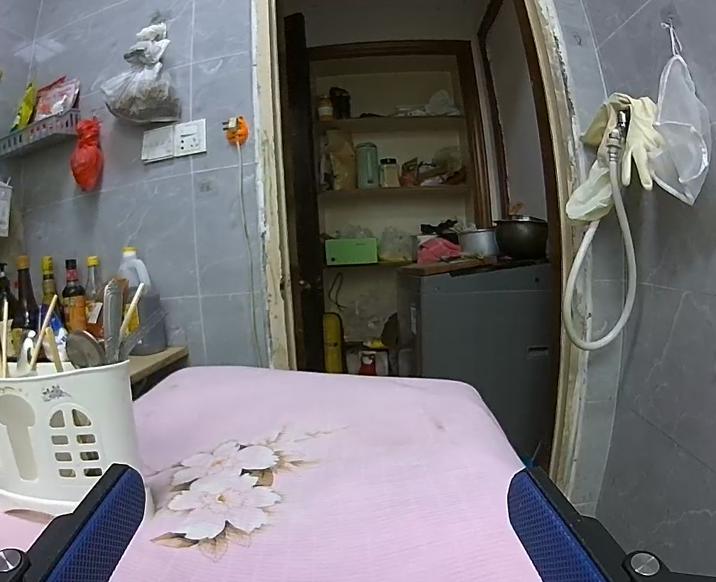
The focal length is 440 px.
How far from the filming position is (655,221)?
76.0cm

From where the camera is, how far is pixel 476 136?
6.838 feet

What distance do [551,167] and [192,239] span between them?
35.43 inches

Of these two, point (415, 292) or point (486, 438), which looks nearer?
point (486, 438)

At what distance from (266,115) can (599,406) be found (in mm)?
1067

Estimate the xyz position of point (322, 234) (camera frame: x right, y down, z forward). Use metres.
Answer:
(-0.169, -0.275, 2.127)

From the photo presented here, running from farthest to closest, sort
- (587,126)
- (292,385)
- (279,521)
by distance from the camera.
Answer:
(587,126) → (292,385) → (279,521)

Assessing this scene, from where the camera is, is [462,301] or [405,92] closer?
[462,301]

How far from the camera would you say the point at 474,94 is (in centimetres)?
206.7

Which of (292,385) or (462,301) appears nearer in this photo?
(292,385)

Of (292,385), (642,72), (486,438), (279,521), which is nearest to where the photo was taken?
(279,521)

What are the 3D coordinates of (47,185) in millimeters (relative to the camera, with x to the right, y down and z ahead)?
(-855, -325, 976)

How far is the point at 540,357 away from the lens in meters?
1.347

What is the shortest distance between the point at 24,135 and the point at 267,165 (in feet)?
2.252

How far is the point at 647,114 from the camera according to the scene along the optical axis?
0.650m

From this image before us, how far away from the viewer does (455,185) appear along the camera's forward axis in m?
2.198

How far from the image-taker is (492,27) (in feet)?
5.726

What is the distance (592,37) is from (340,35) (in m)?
1.549

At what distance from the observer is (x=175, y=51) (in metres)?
0.938

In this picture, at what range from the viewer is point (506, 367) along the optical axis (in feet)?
4.410

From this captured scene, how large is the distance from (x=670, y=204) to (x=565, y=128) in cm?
33.5

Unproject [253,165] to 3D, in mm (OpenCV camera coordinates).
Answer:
(-234, -295, 964)

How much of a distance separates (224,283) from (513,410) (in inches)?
39.23
